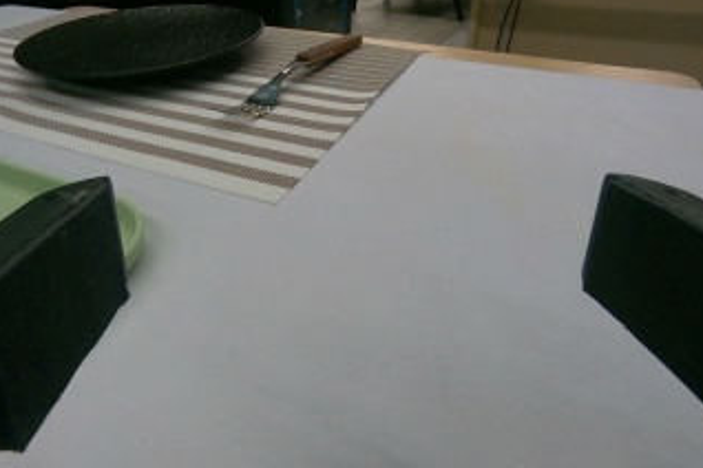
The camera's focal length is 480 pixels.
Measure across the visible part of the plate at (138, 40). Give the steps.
True size ≈ 20.3 cm
Opposite edges: (16, 60), (263, 23)
Size in pixels = √((263 − 16)² + (60 − 23)²) = 250 px
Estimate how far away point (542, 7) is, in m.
1.362
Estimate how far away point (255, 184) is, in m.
0.255
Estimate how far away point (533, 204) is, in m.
0.233
